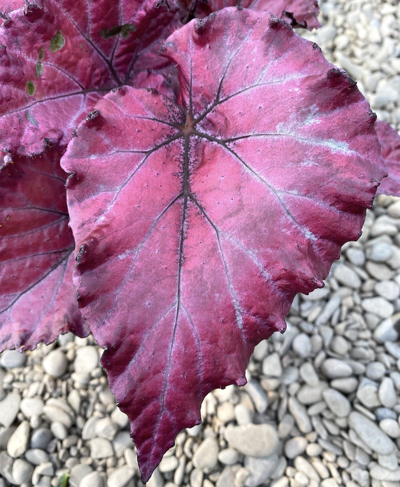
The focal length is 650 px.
Of the two, the green patch on leaf at 118,30 and the gray pebble at 253,439, the farther is the gray pebble.
To fit around the pink begonia leaf at 211,211, the fingers should spread 9.8 cm.
The real-world length of the pink begonia leaf at 211,211 comes to approximately 15.9 cm.
The gray pebble at 253,439 measures 1.6 cm across.
The real width of the green patch on leaf at 118,30 is roughly 0.6 cm.
Between the pink begonia leaf at 211,211 and the gray pebble at 253,439, the distance is 13.9 cm.
